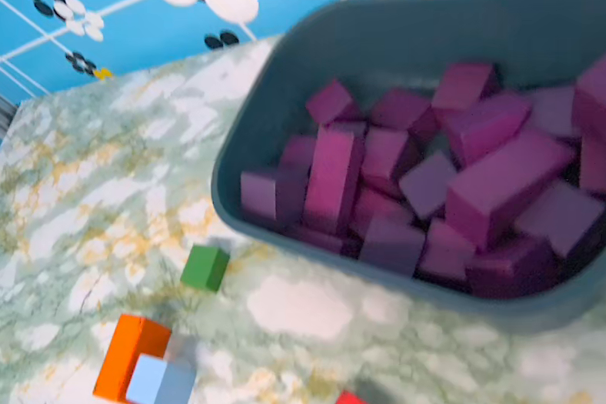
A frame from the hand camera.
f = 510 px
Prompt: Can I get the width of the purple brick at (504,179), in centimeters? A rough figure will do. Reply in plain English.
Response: 3 cm wide.

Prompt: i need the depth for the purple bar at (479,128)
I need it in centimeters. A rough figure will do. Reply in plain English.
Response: About 28 cm from the camera.

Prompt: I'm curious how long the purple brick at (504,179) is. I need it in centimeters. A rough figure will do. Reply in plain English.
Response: My estimate is 6 cm.

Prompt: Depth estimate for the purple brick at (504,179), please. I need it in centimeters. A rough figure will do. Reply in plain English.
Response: I'd say 26 cm.

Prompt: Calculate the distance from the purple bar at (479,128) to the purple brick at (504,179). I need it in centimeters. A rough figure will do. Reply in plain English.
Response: Roughly 4 cm in a straight line.

